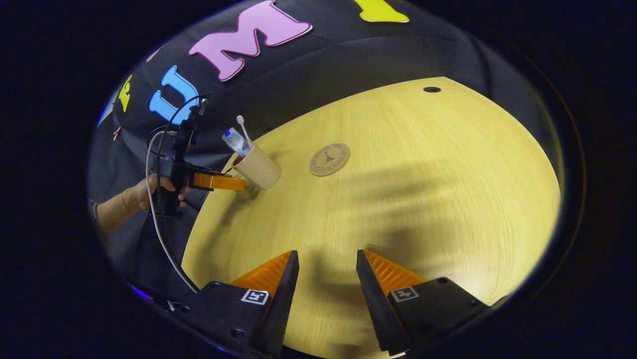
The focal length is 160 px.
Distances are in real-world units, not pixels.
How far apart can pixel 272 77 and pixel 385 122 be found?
391 millimetres

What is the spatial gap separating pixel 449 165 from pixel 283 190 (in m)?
0.309

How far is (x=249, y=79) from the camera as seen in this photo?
0.382 meters

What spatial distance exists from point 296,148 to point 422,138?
310 mm

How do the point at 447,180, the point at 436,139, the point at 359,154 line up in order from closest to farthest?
the point at 447,180, the point at 436,139, the point at 359,154

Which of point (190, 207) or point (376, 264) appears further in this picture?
point (190, 207)

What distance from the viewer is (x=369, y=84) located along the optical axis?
0.412 meters

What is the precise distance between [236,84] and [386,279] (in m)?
0.644

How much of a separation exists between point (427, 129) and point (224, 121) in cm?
69.7

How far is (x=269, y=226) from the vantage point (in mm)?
284

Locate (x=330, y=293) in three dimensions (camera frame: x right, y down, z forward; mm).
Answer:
(14, 150, 150)

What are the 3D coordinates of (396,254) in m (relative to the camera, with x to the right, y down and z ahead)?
(0.084, 0.087, 0.144)

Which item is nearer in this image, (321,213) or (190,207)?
(321,213)

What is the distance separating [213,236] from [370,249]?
1.530 feet

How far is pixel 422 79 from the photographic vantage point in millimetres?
335

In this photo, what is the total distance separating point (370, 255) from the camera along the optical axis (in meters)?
0.127

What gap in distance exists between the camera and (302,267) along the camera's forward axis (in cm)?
19.3

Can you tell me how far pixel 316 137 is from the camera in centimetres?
39.9

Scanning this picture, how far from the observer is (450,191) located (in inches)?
5.76

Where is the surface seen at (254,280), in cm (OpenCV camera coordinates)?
(-4.7, 7.9, 8.8)

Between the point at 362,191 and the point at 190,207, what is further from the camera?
the point at 190,207

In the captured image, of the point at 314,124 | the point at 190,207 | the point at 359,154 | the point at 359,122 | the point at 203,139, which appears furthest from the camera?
the point at 190,207

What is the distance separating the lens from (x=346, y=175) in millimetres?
263
